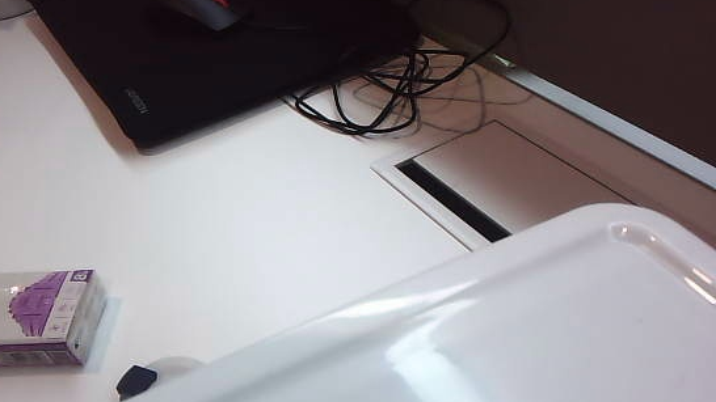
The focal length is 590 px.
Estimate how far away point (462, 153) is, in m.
0.444
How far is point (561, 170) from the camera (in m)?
0.421
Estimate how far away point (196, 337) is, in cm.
34.6
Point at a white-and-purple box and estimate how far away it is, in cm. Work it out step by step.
Pixel: (12, 320)
Opposite edges: (19, 273), (22, 365)
Span in pixels = sqrt((22 - 19)^2 + (365 - 273)^2) = 92 px
True span ≈ 5.5 cm
Depth = focal length * true span / span in pixels = 590 * 5.5 / 92 = 35.3 cm
